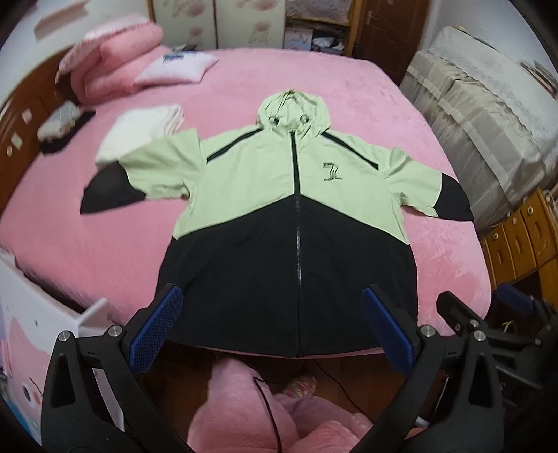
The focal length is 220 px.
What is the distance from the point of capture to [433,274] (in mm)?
488

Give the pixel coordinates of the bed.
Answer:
[348,87]

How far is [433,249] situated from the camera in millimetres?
528

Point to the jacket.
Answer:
(296, 216)

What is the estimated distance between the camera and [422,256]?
51.4cm

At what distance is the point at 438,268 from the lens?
0.498m

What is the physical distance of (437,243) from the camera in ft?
1.777
